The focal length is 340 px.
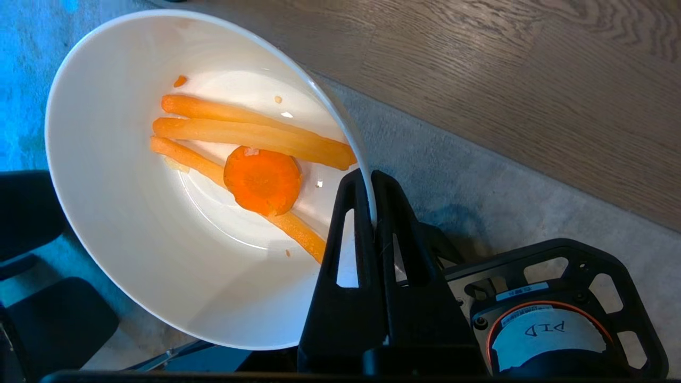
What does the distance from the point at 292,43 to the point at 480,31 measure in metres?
0.398

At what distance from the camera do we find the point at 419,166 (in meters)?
0.787

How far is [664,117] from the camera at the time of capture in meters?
0.645

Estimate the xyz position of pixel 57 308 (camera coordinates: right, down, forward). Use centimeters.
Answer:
(-88.2, 35.4, 105.1)

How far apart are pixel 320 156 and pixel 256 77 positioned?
0.127 ft

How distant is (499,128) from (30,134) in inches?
52.61

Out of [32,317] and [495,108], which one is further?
[32,317]

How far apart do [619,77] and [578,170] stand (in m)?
0.186

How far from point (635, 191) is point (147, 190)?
87.4 cm

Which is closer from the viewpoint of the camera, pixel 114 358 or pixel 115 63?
pixel 115 63

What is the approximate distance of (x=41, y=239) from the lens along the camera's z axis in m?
1.041

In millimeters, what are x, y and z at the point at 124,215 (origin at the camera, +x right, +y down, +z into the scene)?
(-88, 9, 137)

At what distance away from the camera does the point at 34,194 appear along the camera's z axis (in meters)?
0.971

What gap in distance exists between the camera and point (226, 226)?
0.519ft

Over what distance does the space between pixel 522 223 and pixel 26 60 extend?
139.3cm

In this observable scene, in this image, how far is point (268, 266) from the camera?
0.505 feet

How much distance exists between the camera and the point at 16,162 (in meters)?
1.097

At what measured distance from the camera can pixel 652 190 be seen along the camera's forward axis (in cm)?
68.6

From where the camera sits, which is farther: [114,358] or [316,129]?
[114,358]

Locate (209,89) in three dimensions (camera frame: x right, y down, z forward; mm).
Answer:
(-51, -40, 131)

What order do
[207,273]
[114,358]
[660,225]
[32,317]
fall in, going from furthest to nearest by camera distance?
[114,358], [32,317], [660,225], [207,273]

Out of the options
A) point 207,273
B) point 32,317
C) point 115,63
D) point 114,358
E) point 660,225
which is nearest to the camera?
point 115,63

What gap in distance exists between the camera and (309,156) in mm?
124
